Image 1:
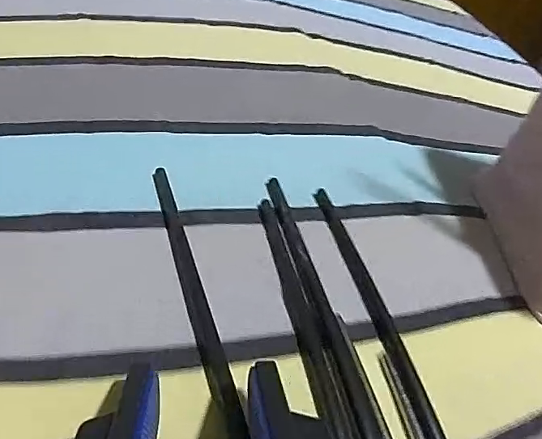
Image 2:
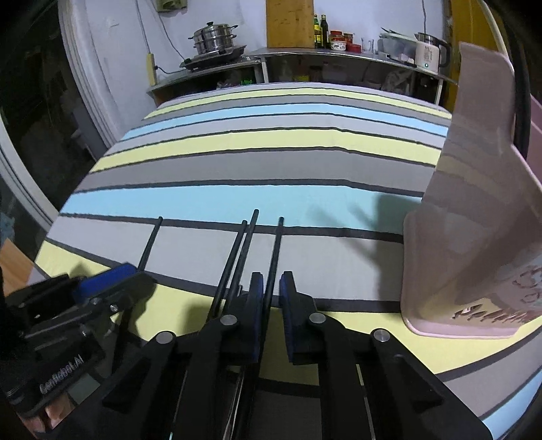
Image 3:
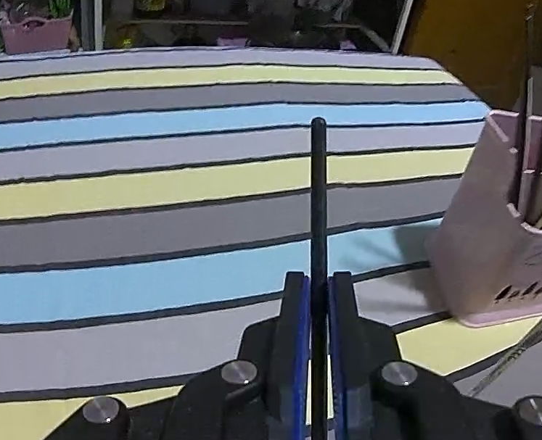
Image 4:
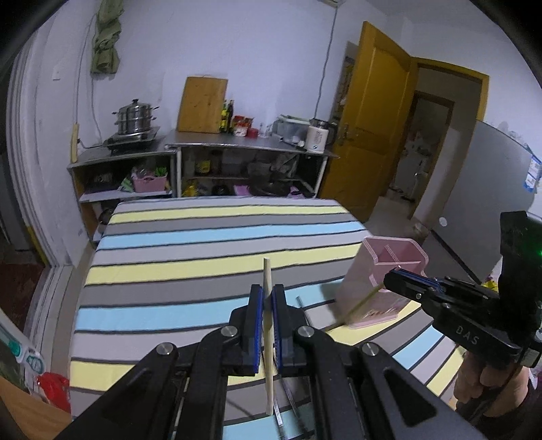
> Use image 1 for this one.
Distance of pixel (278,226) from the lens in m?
0.180
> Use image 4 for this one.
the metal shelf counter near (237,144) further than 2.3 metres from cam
no
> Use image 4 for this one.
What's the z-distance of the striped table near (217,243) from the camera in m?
0.454
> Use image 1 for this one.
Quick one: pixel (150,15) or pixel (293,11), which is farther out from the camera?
pixel (293,11)
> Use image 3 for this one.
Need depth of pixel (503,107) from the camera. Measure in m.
2.002
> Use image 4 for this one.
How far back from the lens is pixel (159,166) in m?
1.091
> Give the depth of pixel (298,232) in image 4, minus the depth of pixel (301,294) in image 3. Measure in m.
0.431
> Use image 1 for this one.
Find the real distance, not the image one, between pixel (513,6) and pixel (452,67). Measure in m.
1.635
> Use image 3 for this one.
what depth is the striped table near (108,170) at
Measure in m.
0.394
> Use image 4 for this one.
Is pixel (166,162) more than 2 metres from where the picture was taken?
no
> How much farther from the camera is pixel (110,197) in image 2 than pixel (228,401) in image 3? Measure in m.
0.131
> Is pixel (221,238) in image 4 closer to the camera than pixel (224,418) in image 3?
no
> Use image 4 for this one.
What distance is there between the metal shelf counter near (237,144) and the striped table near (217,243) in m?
0.914
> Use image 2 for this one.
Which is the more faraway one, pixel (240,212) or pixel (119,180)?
pixel (119,180)
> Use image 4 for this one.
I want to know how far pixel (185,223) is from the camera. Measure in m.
0.491
